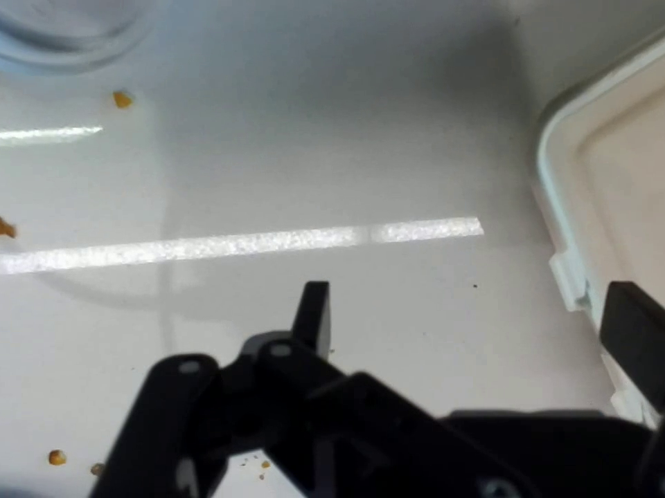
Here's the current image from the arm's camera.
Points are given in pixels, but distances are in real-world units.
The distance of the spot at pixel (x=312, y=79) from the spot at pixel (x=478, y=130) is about 8 cm.
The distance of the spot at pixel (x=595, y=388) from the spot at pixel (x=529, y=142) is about 15 cm.
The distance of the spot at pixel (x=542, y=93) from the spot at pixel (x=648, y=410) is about 20 cm.
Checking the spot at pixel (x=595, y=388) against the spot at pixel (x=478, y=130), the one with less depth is the spot at pixel (x=478, y=130).
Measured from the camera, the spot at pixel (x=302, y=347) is 12 cm away.
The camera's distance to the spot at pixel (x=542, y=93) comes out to 22 cm.
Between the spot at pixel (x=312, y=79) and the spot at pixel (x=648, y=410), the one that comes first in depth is the spot at pixel (x=312, y=79).
